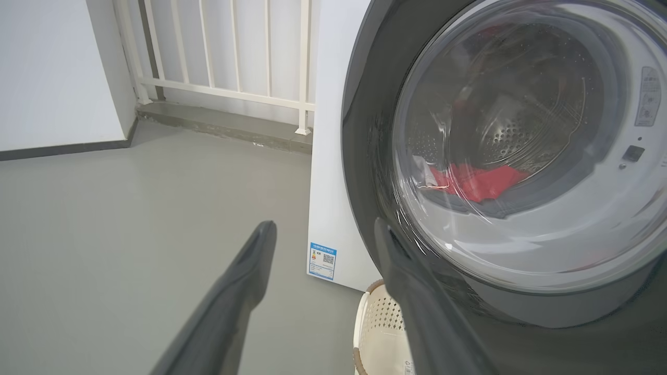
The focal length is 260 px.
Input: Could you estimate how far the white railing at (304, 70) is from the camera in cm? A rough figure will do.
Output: about 103 cm
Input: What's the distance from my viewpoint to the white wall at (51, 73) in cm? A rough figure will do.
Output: about 90 cm
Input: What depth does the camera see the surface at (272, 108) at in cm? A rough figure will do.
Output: about 125 cm
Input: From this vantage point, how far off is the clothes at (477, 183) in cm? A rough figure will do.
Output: about 44 cm
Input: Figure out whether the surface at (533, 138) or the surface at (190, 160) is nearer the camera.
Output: the surface at (533, 138)
